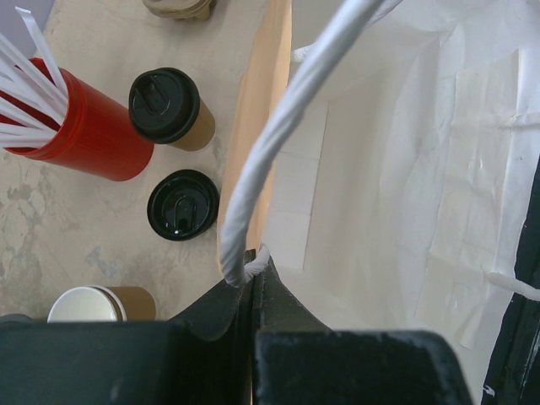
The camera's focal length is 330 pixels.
The surface at <23, 190> from the surface at <129, 154>, distance?
22.8 centimetres
If I'm looking through this camera, how far away is the surface at <151, 173>?
47.6 centimetres
Compare the surface at <83, 180> with the surface at <159, 120>: which one is closer to the camera?
the surface at <159, 120>
What distance separates the surface at <113, 318> from the surface at <159, 120>?
22.0 centimetres
what is distance between the surface at <83, 180> and the surface at <45, 43>
23.4 centimetres
